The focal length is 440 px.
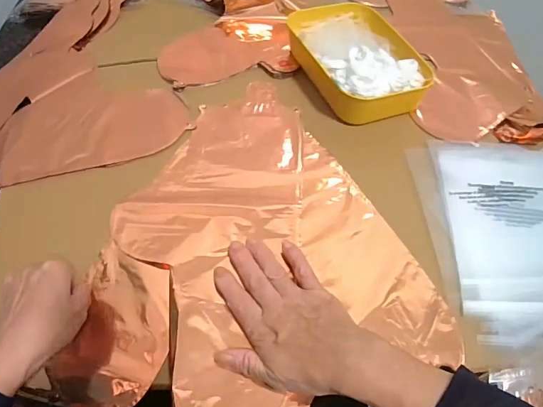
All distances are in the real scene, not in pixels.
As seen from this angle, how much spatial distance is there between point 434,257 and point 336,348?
16.8 centimetres

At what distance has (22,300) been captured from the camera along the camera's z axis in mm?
310

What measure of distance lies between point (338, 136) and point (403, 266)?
175 millimetres

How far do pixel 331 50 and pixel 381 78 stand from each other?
90 mm

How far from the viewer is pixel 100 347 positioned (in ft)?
1.22

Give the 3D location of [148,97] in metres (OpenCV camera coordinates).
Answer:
(-0.158, -0.141, 0.544)

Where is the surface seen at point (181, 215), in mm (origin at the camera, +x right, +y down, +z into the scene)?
(-92, 12, 443)

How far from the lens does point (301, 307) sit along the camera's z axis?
1.219 ft

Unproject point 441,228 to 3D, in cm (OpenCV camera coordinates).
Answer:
(18.4, 2.3, 44.6)

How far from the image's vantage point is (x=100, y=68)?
585 millimetres

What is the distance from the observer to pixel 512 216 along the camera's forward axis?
0.46m

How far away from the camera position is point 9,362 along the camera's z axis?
0.27m

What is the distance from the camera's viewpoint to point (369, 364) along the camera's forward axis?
0.31m

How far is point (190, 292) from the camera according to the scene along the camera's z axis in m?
0.40

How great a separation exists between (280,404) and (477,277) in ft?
0.78

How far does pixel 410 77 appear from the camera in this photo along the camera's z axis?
0.51 meters

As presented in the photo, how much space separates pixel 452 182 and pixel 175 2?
1.690 feet
